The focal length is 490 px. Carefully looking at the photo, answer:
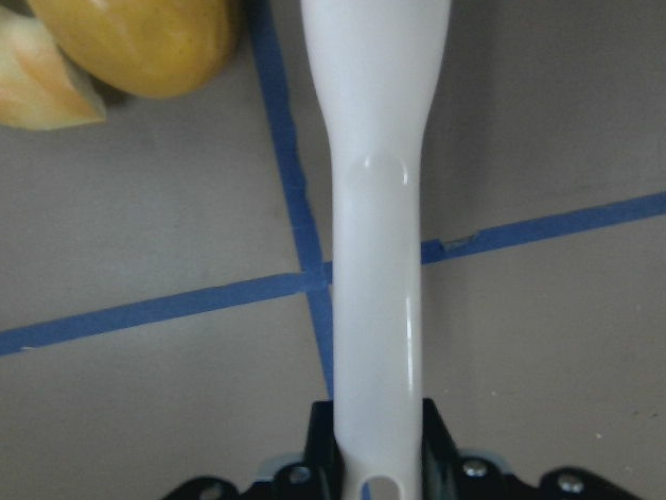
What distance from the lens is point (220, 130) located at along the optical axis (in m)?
0.18

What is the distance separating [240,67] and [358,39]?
0.07 meters

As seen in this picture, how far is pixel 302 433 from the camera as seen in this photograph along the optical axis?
0.23 meters

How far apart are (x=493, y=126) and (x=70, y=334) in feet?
0.62

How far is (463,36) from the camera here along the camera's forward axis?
0.602 ft

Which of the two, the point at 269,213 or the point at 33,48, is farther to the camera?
the point at 269,213

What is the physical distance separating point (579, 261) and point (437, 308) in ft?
0.21

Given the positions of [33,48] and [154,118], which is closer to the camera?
[33,48]

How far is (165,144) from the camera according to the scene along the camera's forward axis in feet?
0.60

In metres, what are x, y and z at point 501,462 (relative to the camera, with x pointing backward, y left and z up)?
(-0.241, -0.083, -0.104)

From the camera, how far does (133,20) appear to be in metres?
0.14

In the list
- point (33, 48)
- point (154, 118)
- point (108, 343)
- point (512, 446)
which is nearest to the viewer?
point (33, 48)

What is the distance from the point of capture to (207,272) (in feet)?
0.65

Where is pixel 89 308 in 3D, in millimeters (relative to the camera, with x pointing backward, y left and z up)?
(-199, 98, -24)

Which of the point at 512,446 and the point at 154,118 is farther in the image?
the point at 512,446

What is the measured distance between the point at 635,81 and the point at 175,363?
220mm

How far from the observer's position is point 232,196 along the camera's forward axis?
0.19 metres

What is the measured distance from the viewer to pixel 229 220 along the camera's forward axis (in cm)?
19.4

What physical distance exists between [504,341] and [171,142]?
164 millimetres

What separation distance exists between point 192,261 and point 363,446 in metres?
0.11

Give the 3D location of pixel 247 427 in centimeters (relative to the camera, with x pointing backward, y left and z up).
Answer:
(-22.2, 3.9, -8.0)

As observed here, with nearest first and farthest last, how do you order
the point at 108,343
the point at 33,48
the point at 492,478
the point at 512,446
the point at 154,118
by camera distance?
the point at 492,478
the point at 33,48
the point at 154,118
the point at 108,343
the point at 512,446

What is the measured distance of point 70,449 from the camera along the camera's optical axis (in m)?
0.22
